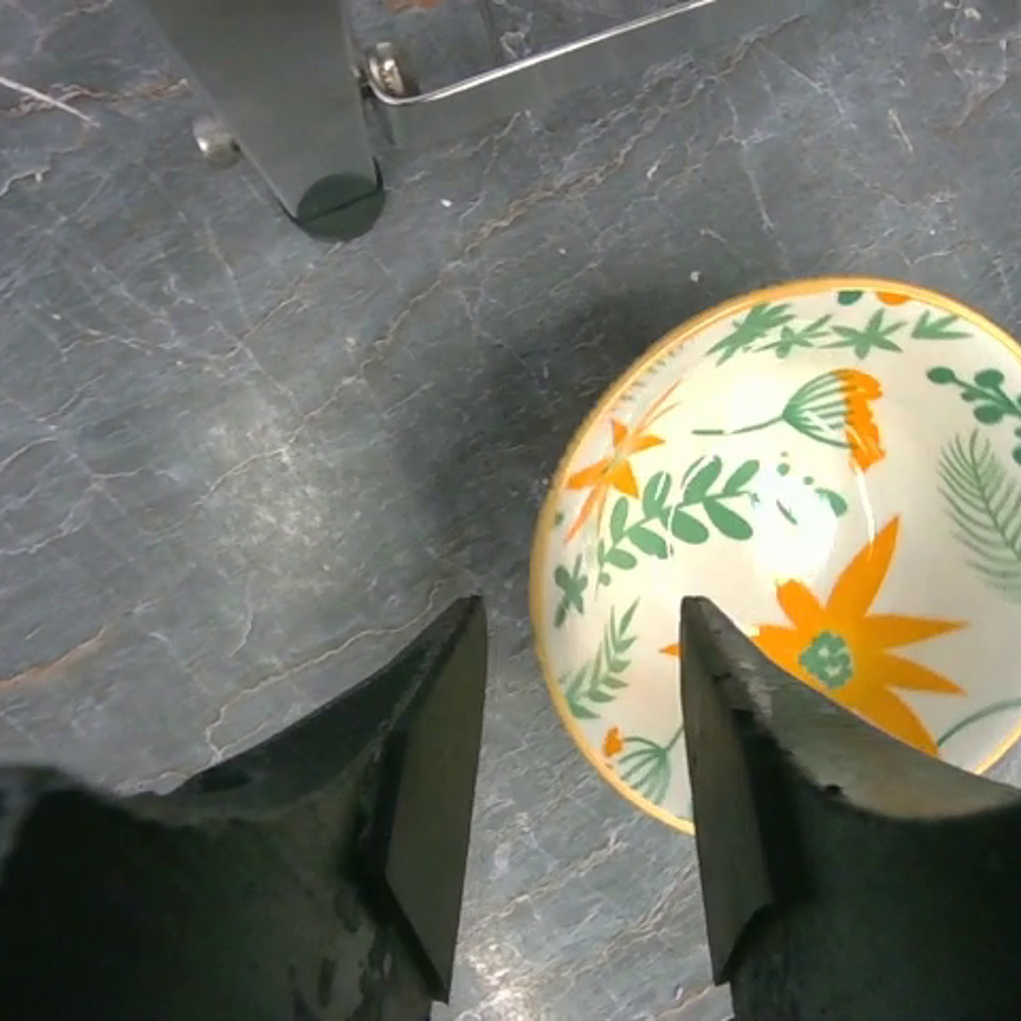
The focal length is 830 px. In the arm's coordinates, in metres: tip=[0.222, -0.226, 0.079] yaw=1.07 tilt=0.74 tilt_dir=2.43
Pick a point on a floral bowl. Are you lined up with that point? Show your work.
Floral bowl: at (839, 458)
Spot straight below the gripper: (569, 599)
Error right in the picture: about 0.069 m
Error up in the picture: about 0.023 m
Picture right, in the arm's axes = (cos(yaw), sin(yaw)) = (cos(1.07), sin(1.07)) = (0.480, 0.877)
Picture up, in the arm's axes = (-sin(yaw), cos(yaw)) = (-0.877, 0.480)
Move = error right * picture right + error up * picture up = 0.069 * (0.480, 0.877) + 0.023 * (-0.877, 0.480) = (0.013, 0.072) m
New position = tip + move = (0.222, -0.226) + (0.013, 0.072) = (0.235, -0.154) m
Distance to move = sqrt(0.013^2 + 0.072^2) = 0.073 m
Lined up (within 0.02 m)? 0.073 >= 0.02, so no
